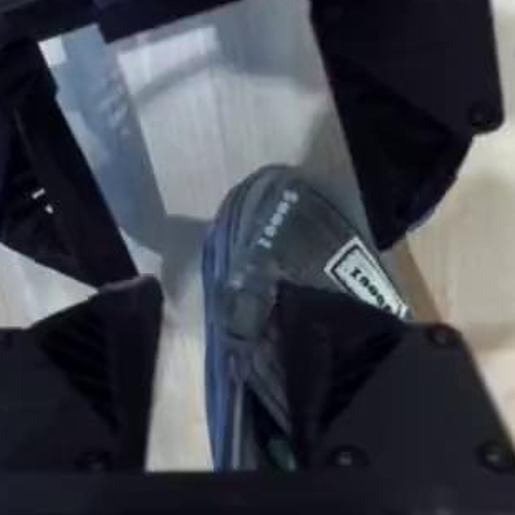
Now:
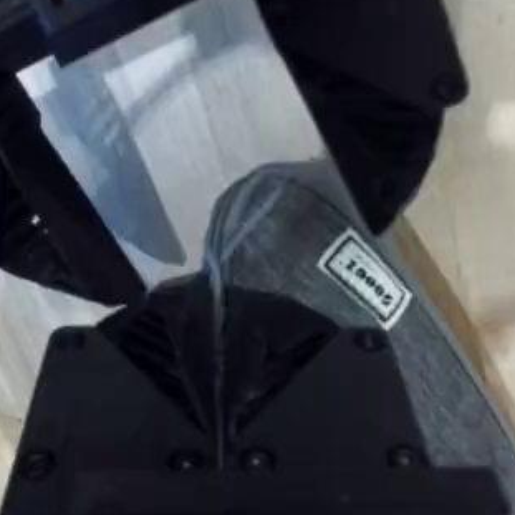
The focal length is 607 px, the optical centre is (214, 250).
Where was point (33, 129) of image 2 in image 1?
[50, 102]
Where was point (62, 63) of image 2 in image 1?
[107, 39]
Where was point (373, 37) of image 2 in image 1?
[421, 56]
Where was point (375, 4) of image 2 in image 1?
[429, 23]
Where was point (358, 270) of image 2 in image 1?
[362, 278]
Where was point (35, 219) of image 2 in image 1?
[38, 193]
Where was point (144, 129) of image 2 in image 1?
[152, 117]
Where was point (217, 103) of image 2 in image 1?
[230, 99]
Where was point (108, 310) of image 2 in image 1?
[89, 293]
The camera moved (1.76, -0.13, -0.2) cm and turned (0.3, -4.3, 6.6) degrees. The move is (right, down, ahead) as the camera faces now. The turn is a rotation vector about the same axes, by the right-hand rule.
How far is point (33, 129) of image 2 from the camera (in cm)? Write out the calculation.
Same point in image 1: (50, 102)
Lens distortion: small
With the camera's turn undone = (50, 102) rotated by (-0.3, 4.3, -6.6) degrees = (83, 125)
Shift in x = 83 - 33 = 50 px
Pixels from centre = 83 - 214 = -131 px
Depth = (focal length × move right - pixels from centre × move ahead) / shift = (607 × 1.76 - (-131) × (-0.2)) / 50 = (1068.32 - 26.2) / 50 = 1042.12 / 50 = 20.8 cm
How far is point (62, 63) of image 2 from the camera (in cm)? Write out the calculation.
Same point in image 1: (107, 39)
Lens distortion: small
With the camera's turn undone = (107, 39) rotated by (-0.3, 4.3, -6.6) degrees = (131, 56)
Shift in x = 131 - 62 = 69 px
Pixels from centre = 131 - 214 = -83 px
Depth = (focal length × move right - pixels from centre × move ahead) / shift = (607 × 1.76 - (-83) × (-0.2)) / 69 = (1068.32 - 16.6) / 69 = 1051.72 / 69 = 15.2 cm
